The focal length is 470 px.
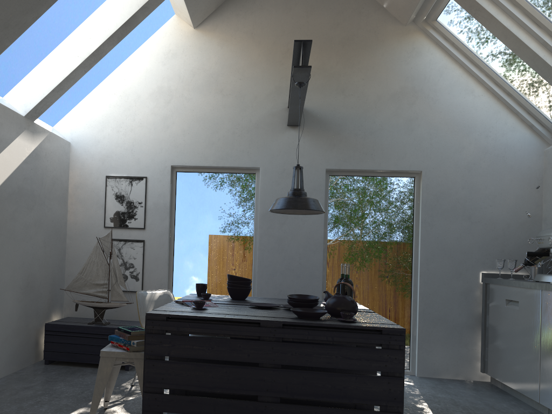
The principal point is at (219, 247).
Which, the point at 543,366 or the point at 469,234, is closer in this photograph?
the point at 543,366

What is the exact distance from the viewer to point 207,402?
9.07ft

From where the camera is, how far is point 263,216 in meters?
5.07

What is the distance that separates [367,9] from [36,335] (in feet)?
15.9

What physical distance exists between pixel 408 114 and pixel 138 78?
2.94 meters

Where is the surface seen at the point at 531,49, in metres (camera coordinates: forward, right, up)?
(3.85, 2.58, 1.61)

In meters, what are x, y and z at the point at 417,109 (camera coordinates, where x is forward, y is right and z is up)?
(4.90, 2.09, 1.44)

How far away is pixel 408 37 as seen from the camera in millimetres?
4933

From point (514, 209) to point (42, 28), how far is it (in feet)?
37.9

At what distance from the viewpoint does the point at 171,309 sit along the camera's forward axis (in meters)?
3.07

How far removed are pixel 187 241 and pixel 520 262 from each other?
3436 mm

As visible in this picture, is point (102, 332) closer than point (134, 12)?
No

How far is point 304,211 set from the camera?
3.82 m

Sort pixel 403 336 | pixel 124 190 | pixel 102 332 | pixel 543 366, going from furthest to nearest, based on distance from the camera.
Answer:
pixel 124 190 > pixel 102 332 > pixel 543 366 > pixel 403 336

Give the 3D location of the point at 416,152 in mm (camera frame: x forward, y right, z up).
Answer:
(4897, 2080, 981)

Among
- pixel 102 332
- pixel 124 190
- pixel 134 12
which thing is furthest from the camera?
pixel 124 190

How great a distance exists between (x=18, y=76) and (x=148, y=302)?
10.7 metres

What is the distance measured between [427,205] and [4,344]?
4323 millimetres

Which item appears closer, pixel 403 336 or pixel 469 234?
pixel 403 336

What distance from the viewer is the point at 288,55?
5077 millimetres

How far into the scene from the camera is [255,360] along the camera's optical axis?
274 centimetres

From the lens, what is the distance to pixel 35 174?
4.59m

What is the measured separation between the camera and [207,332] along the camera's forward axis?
2.80 m
